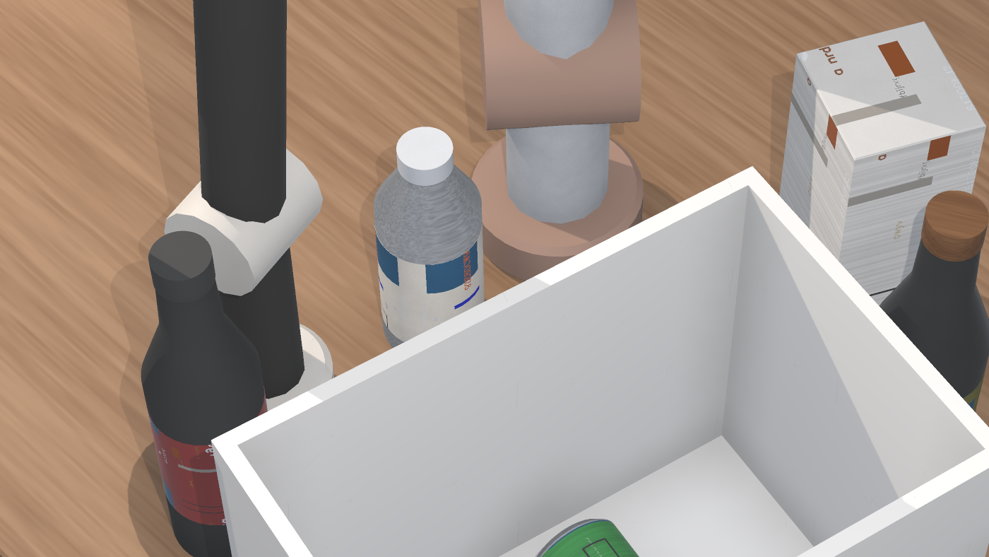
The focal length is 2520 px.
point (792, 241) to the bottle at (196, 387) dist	1.0 feet
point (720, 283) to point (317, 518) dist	0.8 feet
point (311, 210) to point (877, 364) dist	1.0 feet
